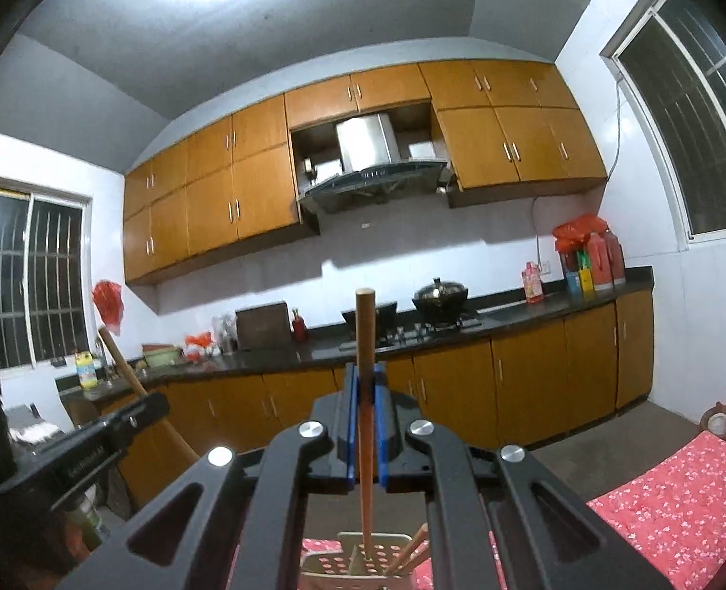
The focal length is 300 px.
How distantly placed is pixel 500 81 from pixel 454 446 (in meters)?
2.155

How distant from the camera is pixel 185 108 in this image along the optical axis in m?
1.726

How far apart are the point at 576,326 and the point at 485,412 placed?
25.39 inches

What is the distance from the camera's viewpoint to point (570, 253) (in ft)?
5.237

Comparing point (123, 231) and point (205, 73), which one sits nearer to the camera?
point (205, 73)

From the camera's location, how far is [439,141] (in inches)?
62.70

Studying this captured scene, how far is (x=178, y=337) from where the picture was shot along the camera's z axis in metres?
2.131

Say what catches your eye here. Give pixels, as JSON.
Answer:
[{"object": "holder", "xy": [354, 585]}]

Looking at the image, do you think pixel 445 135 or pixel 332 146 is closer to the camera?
pixel 445 135

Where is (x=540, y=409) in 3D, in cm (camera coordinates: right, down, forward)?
(90.9, 58.7, 122.6)

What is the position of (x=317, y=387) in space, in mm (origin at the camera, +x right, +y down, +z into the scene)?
(-222, 445, 1367)

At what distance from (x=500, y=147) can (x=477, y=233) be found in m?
0.594

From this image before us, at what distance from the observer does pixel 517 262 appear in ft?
5.807

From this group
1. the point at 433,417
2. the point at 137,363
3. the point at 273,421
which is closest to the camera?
the point at 433,417

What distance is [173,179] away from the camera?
171.2cm

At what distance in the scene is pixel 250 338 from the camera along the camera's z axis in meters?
1.950

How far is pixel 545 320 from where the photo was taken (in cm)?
122.6

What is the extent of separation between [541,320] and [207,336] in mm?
2226
